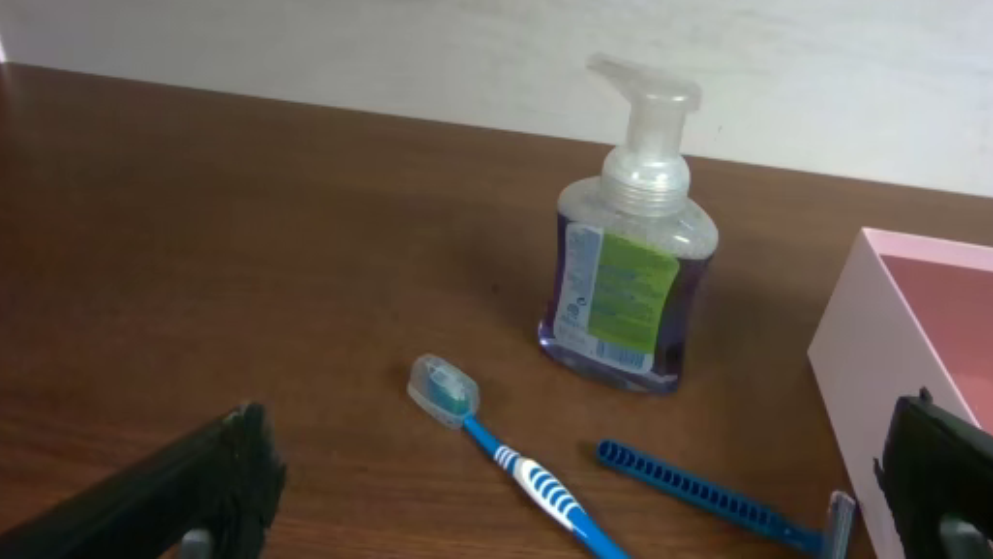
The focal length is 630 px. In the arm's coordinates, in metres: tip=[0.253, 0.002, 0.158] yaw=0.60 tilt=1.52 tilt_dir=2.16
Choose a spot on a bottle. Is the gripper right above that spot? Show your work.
Bottle: pixel (637, 236)
Spot straight below the gripper: below the image
Offset right in the image ~ 0.035 m
Offset up in the image ~ 0.182 m
Image right, in the arm's axes = (cos(yaw), sin(yaw)) = (cos(0.60), sin(0.60)) = (0.825, 0.565)
Image up, in the arm's axes = (-sin(yaw), cos(yaw)) = (-0.565, 0.825)
Move = offset right * image right + offset up * image up = 0.035 * (0.825, 0.565) + 0.182 * (-0.565, 0.825) = (-0.074, 0.170) m
Target = tip + move = (0.253, 0.002) + (-0.074, 0.170) = (0.179, 0.172) m
Distance to move = sqrt((-0.074)**2 + 0.170**2) = 0.185 m
Lined up (within 0.02 m)? 0.185 >= 0.02, so no
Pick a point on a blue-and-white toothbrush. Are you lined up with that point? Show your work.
Blue-and-white toothbrush: pixel (444, 393)
Spot straight below the gripper: below the image
Offset right in the image ~ -0.046 m
Offset up in the image ~ 0.152 m
Image right, in the arm's axes = (cos(yaw), sin(yaw)) = (cos(0.60), sin(0.60)) = (0.825, 0.565)
Image up, in the arm's axes = (-sin(yaw), cos(yaw)) = (-0.565, 0.825)
Move = offset right * image right + offset up * image up = -0.046 * (0.825, 0.565) + 0.152 * (-0.565, 0.825) = (-0.124, 0.099) m
Target = tip + move = (0.253, 0.002) + (-0.124, 0.099) = (0.129, 0.101) m
Distance to move = sqrt((-0.124)**2 + 0.099**2) = 0.159 m
Lined up (within 0.02 m)? 0.159 >= 0.02, so no
